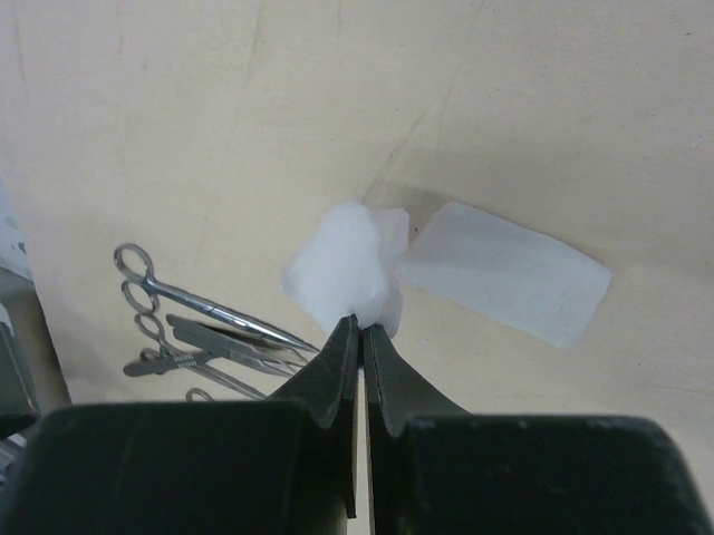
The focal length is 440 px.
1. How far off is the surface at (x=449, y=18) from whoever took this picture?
~15.8 cm
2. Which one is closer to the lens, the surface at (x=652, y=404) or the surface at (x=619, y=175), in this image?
the surface at (x=619, y=175)
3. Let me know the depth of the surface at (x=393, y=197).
~19.7 cm
